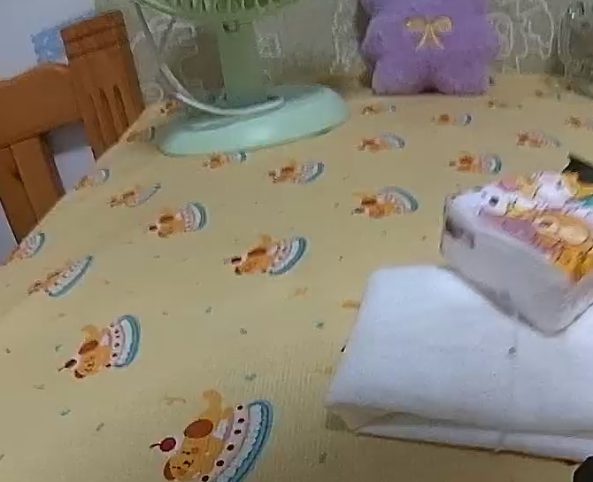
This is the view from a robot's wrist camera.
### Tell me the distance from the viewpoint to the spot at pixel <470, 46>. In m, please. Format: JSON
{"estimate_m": 0.508}

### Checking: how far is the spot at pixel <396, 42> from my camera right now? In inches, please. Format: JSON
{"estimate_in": 20.5}

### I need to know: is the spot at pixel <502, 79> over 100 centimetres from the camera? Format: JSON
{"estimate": false}

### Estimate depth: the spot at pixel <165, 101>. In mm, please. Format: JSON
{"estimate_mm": 656}

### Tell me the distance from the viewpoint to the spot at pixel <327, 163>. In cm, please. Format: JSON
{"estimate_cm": 37.3}

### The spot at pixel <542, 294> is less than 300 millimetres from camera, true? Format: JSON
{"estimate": true}

